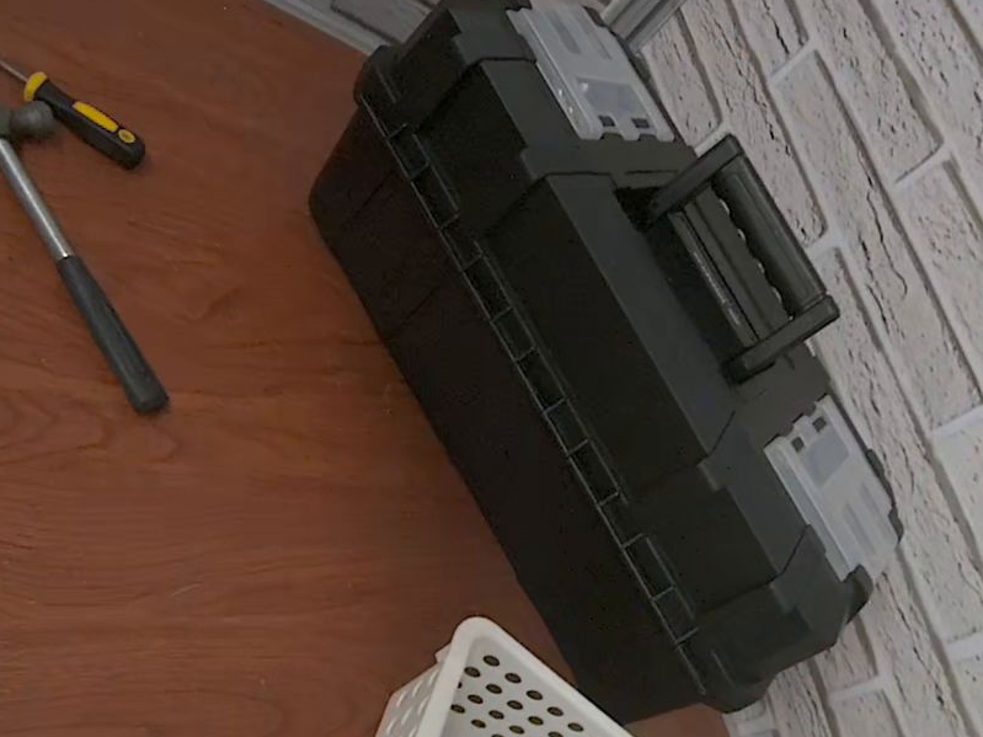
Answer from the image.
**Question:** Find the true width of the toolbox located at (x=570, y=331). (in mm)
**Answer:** 246 millimeters

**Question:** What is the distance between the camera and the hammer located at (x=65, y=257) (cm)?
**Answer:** 40.4 centimeters

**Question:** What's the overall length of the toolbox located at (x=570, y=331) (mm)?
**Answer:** 391 millimeters

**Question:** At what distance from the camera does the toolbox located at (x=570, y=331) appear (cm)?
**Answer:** 46.9 centimeters

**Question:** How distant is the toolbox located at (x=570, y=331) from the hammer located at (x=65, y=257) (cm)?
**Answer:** 25.6 centimeters

